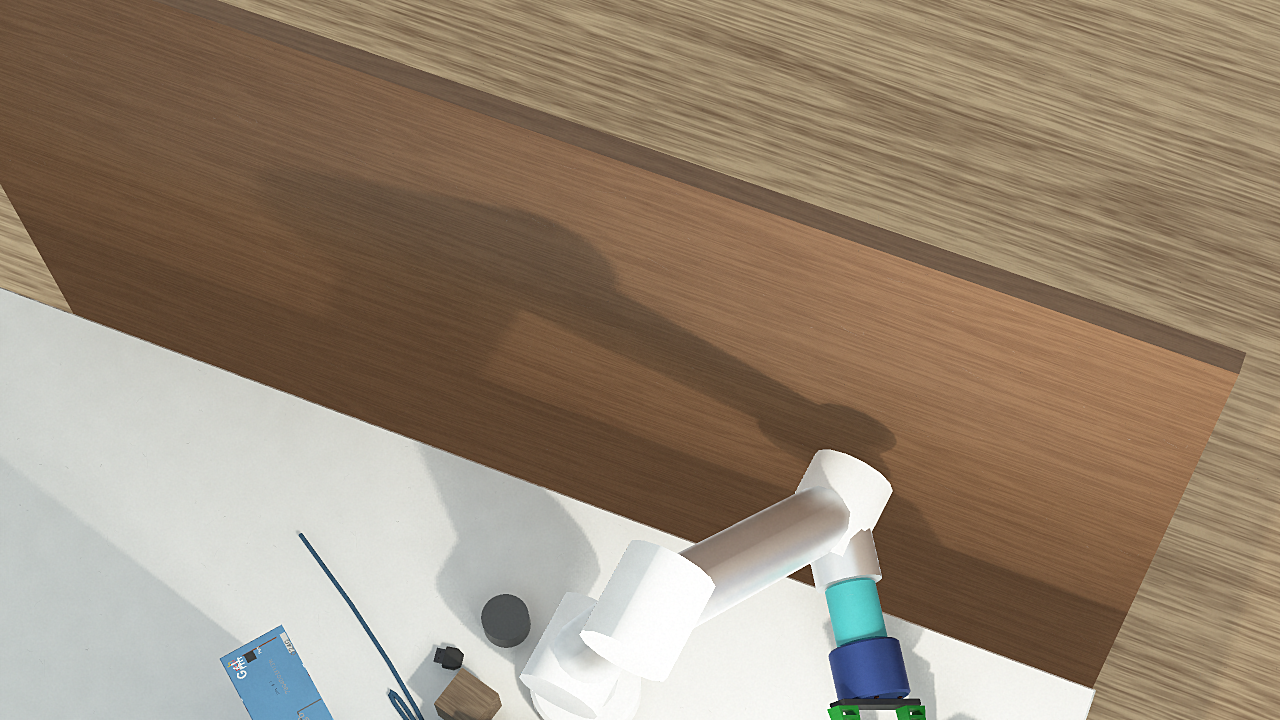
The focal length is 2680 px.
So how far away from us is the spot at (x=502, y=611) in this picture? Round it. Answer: about 2.6 metres
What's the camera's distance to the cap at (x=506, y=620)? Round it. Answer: about 2.6 metres
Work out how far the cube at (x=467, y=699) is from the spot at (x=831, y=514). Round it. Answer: about 0.4 metres
